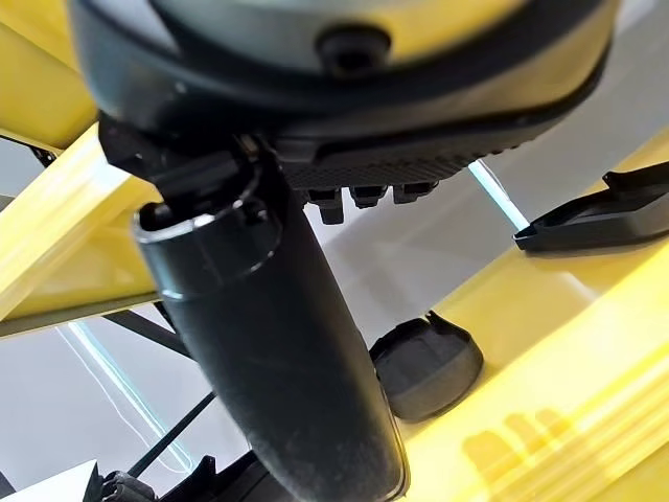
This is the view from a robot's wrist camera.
Of point (368,390) and point (135,142), the one nearer the lens is point (135,142).
Of point (367,75) and point (653,273), the camera is closer to point (367,75).
Of point (528,452) and point (226,406), the camera is closer to point (226,406).
Point (194,338) lies at roughly sixty-two millimetres from the camera.
